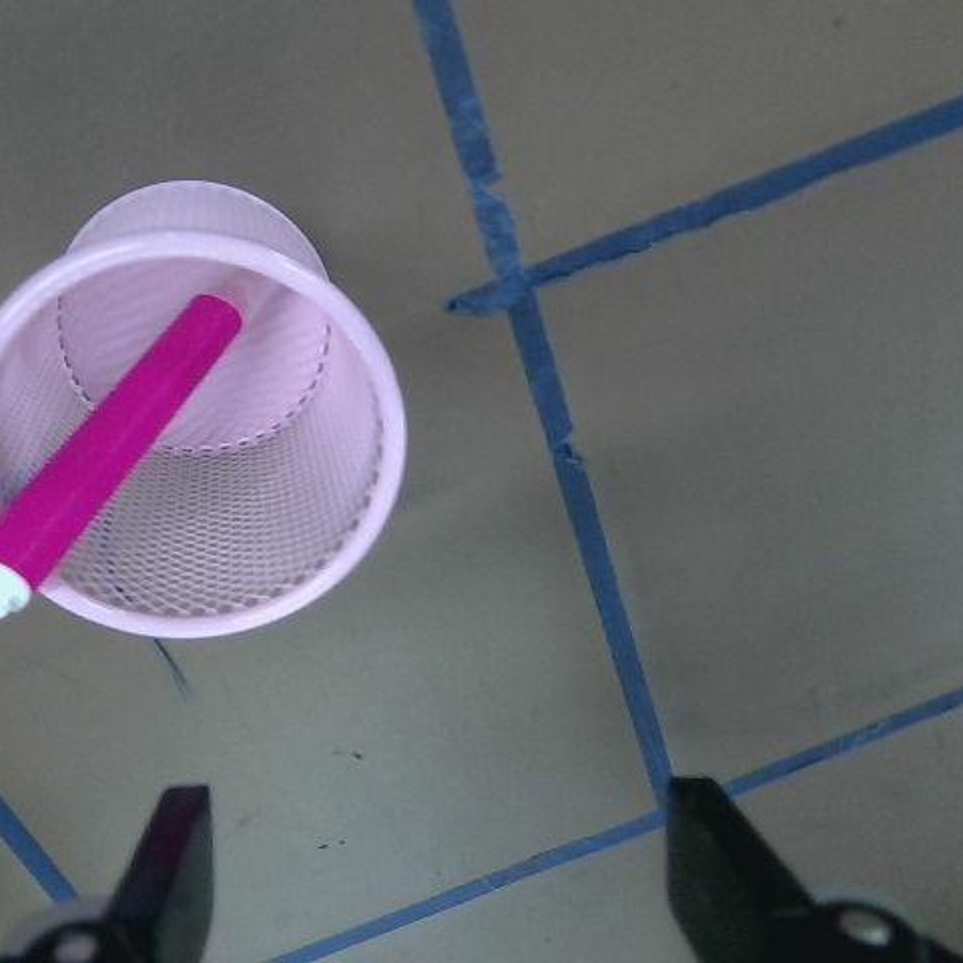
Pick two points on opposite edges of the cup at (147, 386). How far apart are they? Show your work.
True size ≈ 8.9 cm
Edges: (45, 270), (327, 588)
Size in pixels = sqrt((327 - 45)^2 + (588 - 270)^2) = 425 px
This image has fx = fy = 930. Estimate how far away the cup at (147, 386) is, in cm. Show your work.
Depth = focal length * true size / size in pixels = 930 * 8.9 / 425 = 19.5 cm
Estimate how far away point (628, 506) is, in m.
0.328
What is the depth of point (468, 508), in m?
0.319
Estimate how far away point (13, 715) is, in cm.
32.8
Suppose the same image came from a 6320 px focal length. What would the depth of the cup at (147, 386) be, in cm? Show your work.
Depth = focal length * true size / size in pixels = 6320 * 8.9 / 425 = 132.3 cm
